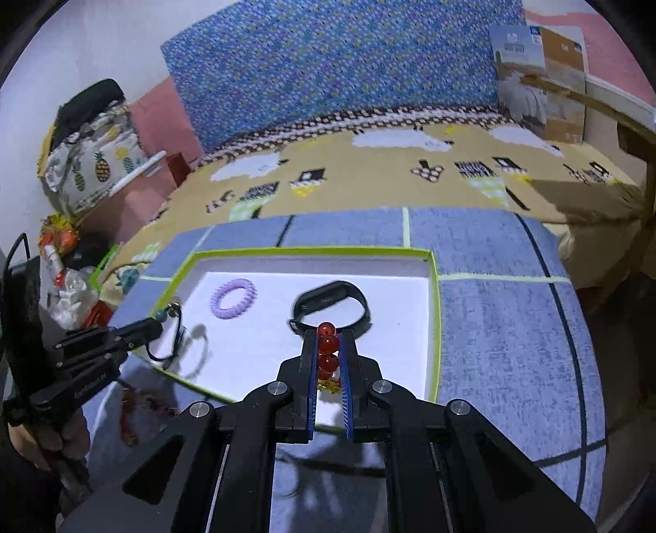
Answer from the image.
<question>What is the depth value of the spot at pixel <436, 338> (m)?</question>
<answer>0.154m</answer>
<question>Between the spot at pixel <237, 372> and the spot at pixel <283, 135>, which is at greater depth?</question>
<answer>the spot at pixel <283, 135></answer>
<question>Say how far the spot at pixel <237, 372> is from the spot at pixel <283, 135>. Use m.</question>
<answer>1.116m</answer>
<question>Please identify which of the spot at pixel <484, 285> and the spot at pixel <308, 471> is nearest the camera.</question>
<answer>the spot at pixel <308, 471></answer>
